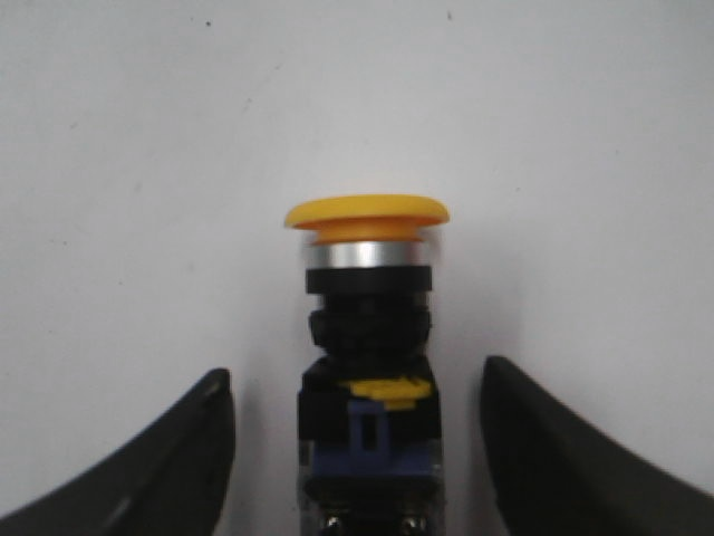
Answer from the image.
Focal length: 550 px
Question: Which is more close to camera, the surface at (350, 347) or the surface at (112, 230)?
Answer: The surface at (350, 347)

Question: Can you measure the surface at (112, 230) to the surface at (377, 99)? Give it in inches.
Answer: 3.2 inches

Question: Less than 10 inches between the lens and the surface at (623, 347)? Yes or no?
Answer: Yes

Question: Please determine how far apart the surface at (623, 347) and the surface at (309, 519) are. Give it in inches.
Answer: 3.5 inches

